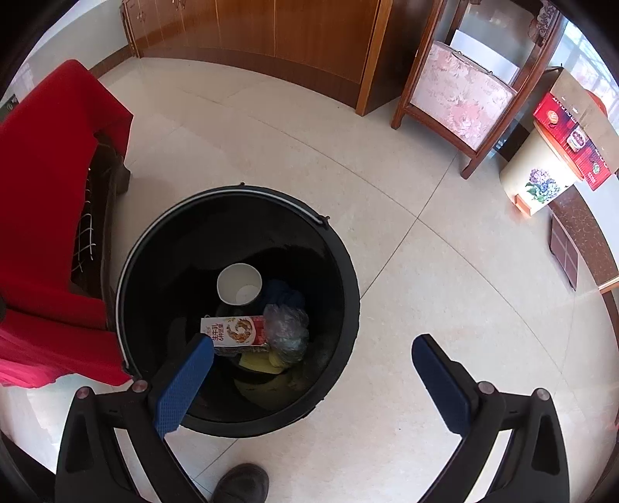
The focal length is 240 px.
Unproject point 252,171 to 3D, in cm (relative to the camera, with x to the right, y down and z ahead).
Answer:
(-14.9, -23.5, 54.6)

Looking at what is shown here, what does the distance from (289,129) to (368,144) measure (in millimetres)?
236

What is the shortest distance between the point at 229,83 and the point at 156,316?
95.8 cm

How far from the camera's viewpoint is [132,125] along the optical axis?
63.3 centimetres

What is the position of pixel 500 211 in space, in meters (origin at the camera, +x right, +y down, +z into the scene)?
(0.609, -0.177, 0.572)

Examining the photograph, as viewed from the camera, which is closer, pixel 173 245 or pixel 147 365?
pixel 147 365

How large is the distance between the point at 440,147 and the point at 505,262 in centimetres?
42.5

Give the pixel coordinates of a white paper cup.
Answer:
(239,284)

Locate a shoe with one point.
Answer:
[242,482]

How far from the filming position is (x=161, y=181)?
1.730ft

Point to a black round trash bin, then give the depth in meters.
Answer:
(240, 190), 0.231 meters

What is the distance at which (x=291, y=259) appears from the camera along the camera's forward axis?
315mm

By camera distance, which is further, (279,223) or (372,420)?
(372,420)

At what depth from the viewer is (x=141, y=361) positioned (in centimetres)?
18.0

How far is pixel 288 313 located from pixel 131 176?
2.154 feet

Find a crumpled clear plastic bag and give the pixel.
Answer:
(288, 329)

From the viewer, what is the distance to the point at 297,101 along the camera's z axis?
0.674m

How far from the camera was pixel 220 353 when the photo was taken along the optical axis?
13.92 inches

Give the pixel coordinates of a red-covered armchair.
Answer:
[47, 186]

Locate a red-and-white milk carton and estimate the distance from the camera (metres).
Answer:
[236,329], 0.343 metres

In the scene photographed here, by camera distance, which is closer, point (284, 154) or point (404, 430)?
point (404, 430)

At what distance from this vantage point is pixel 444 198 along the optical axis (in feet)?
1.838

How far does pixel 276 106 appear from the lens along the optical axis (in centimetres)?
65.6
